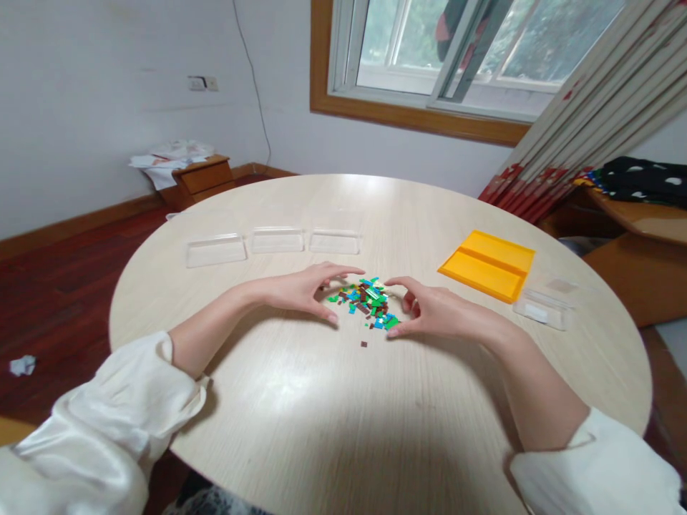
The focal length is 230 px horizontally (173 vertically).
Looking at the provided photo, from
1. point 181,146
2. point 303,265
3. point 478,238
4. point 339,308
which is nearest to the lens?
point 339,308

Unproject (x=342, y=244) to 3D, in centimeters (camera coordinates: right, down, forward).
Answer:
(-0.3, -3.5, 44.6)

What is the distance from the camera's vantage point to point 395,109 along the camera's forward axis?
136.3 cm

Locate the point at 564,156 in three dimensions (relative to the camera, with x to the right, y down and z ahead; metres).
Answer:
(1.162, -0.707, 1.256)

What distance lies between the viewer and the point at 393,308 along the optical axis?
1.122 ft

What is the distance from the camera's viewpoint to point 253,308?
0.254 m

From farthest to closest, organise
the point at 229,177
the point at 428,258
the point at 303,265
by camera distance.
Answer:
the point at 229,177 > the point at 428,258 > the point at 303,265

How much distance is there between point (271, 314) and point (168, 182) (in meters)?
1.519

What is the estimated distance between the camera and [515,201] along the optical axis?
5.019ft

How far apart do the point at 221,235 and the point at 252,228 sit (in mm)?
62

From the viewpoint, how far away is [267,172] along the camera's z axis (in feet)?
7.678

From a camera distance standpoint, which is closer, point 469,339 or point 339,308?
point 469,339

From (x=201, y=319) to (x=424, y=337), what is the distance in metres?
0.272

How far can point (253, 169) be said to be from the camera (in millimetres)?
2348

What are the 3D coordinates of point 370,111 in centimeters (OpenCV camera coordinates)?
(16.1, -119.0, 142.4)

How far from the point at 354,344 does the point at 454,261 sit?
0.274 meters

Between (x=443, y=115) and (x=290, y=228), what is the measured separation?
1457mm

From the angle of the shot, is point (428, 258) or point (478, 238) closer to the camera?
point (428, 258)

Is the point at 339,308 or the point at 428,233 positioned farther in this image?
the point at 428,233

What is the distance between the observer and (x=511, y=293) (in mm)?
381

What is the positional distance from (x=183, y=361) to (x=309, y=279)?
0.524ft

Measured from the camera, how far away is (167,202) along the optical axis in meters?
1.507

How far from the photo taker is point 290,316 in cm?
31.1
